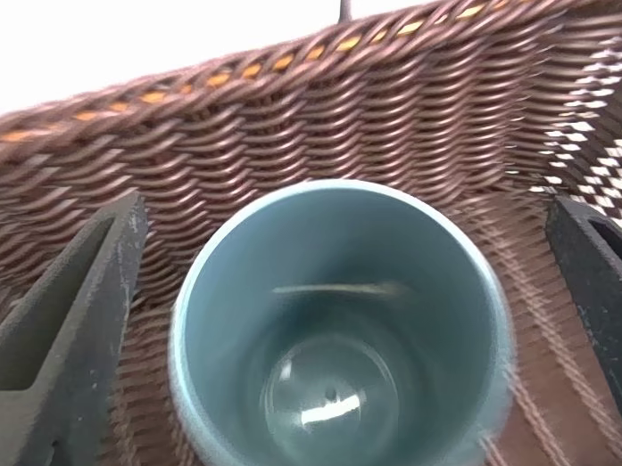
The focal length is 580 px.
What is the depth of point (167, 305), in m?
0.26
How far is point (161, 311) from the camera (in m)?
0.25
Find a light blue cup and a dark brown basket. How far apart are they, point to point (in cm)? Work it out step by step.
Light blue cup: pixel (343, 351), depth ≈ 20.0 cm
Dark brown basket: pixel (573, 82), depth ≈ 22.4 cm
Offset across the image ≈ 13.6 cm
Depth offset = 22.4 − 20.0 = 2.4 cm
Distance = √(offset across the image² + depth offset²) = √(13.6² + 2.4²) = 13.8 cm
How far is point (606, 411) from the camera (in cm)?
22.6
